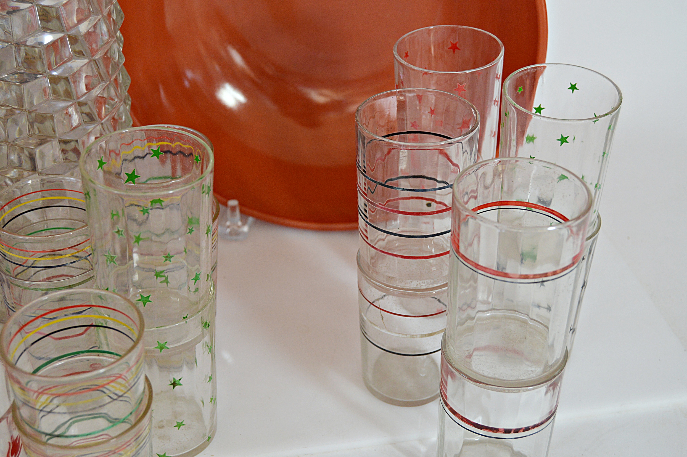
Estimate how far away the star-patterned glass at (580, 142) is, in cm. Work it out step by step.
Edge pixels: (615, 85), (569, 350)
Actual span ≈ 17.6 cm
Span in the image = √((615 − 569)² + (350 − 85)²) = 269 px
Focal length ≈ 990 px
Distance from the camera = focal length × actual span / span in the image = 990 × 17.6 / 269 = 64.8 cm
